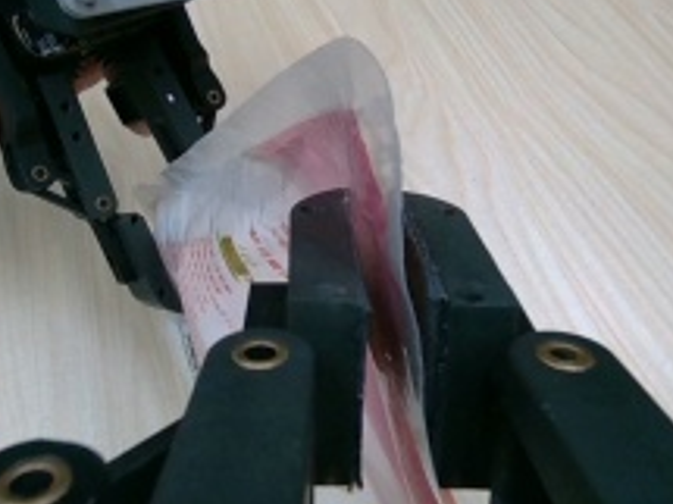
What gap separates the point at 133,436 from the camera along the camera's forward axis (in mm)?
288

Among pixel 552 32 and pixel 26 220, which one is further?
pixel 552 32

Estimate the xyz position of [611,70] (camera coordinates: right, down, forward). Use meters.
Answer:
(0.163, -0.108, 0.400)

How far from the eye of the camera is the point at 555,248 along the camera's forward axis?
33.6 cm

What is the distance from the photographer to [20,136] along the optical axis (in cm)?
20.5

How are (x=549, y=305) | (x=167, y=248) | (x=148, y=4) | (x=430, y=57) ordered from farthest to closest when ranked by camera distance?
1. (x=430, y=57)
2. (x=549, y=305)
3. (x=167, y=248)
4. (x=148, y=4)

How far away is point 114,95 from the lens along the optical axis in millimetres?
256

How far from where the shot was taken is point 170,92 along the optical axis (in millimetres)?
239

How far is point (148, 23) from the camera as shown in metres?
0.23

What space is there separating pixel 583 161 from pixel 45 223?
0.28m

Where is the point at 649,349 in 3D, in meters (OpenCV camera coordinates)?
(0.138, 0.042, 0.308)

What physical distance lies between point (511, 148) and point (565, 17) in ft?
0.39

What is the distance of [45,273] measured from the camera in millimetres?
330

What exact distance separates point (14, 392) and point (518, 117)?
0.959ft

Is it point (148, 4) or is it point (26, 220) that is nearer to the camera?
point (148, 4)

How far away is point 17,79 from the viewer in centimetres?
20.3

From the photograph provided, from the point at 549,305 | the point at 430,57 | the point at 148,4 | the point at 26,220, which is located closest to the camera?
the point at 148,4

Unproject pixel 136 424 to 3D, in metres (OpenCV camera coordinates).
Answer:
(-0.085, 0.073, 0.291)

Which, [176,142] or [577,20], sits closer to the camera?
[176,142]

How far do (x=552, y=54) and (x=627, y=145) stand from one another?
0.08m

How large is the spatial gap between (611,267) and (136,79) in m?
0.23

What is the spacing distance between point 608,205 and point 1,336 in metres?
0.30

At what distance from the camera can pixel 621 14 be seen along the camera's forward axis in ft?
1.40
